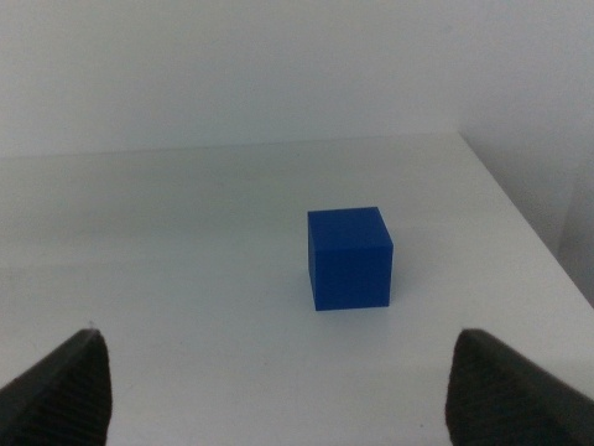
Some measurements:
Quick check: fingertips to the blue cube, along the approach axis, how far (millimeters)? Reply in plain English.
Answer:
About 233 mm, forward only.
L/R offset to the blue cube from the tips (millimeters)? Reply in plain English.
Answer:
59 mm to the right or so.
